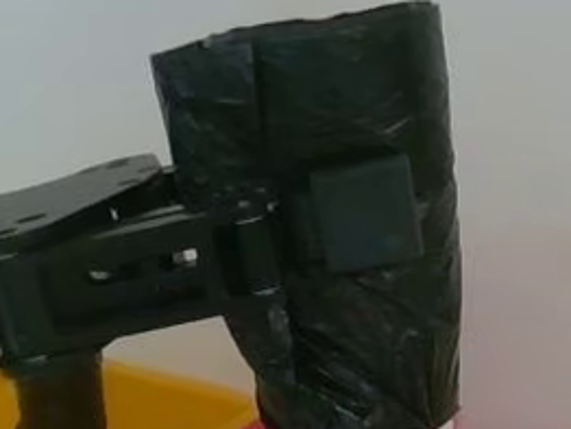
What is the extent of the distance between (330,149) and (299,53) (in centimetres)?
1.7

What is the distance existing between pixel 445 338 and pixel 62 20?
0.48m

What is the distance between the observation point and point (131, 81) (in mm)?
569

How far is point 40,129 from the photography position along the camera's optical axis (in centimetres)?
61.6

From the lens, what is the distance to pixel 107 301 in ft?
0.50

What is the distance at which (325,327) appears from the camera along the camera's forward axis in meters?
0.16

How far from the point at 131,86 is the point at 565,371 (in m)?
0.32

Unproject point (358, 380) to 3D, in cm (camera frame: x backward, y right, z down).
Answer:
(-16.1, 1.4, 3.2)

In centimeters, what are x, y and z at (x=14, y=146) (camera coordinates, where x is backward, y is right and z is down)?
(-63.3, -19.5, -4.7)

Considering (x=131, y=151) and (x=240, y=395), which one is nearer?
(x=240, y=395)

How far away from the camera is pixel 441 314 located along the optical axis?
16.2 centimetres

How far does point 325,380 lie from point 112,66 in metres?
0.45

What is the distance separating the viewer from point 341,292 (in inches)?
6.15

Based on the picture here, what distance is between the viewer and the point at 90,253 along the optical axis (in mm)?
152

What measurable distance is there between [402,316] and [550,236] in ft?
1.03

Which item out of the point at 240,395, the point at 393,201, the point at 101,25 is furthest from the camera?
the point at 101,25

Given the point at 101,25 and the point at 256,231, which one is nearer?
the point at 256,231

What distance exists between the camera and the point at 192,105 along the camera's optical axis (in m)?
0.15

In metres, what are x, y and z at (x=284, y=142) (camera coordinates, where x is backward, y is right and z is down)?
(-0.152, 0.000, -0.012)

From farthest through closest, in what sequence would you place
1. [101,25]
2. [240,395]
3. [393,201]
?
[101,25] > [240,395] > [393,201]

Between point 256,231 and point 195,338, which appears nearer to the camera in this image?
point 256,231

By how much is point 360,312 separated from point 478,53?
32.4cm

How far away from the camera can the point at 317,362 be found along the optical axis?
0.16 meters
